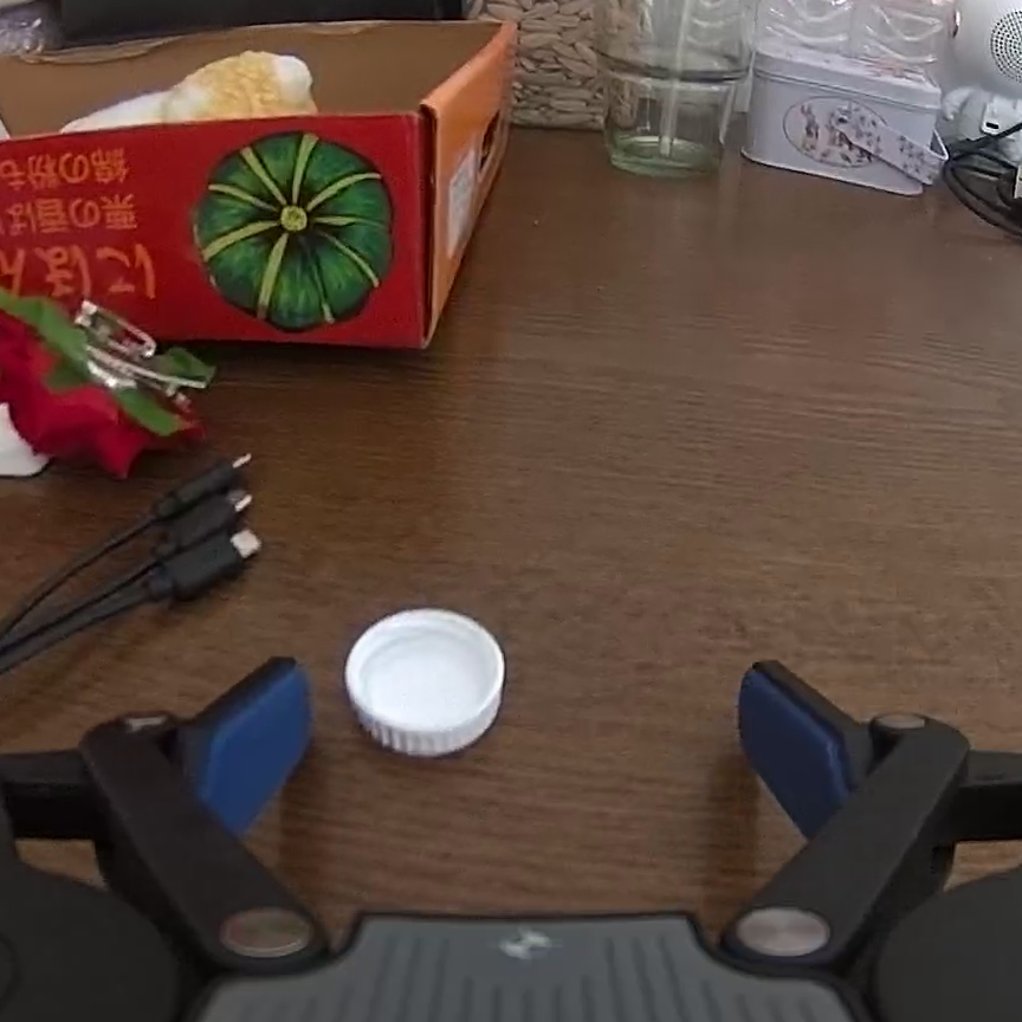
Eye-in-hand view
Width-wise, the white plastic bottle cap at (426,680) comes in at 1.2 in.
The estimated depth of the cream plush toy at (243,86) from the camera is 10.8 in.
Of the red fabric flower at (77,406) and the green pumpkin at (295,232), the more distant from the viewpoint is the green pumpkin.
Relative to the camera, the white plastic bottle cap at (426,680) sits at a depth of 6.5 in.
